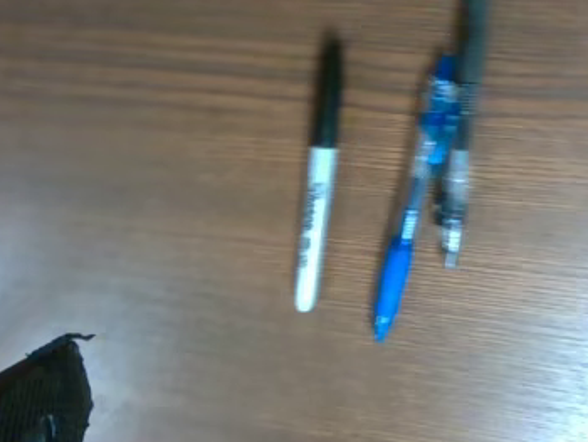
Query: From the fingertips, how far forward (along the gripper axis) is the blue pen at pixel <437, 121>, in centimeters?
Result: approximately 16.6cm
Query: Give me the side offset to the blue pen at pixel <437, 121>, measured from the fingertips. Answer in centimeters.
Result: 3.6cm right
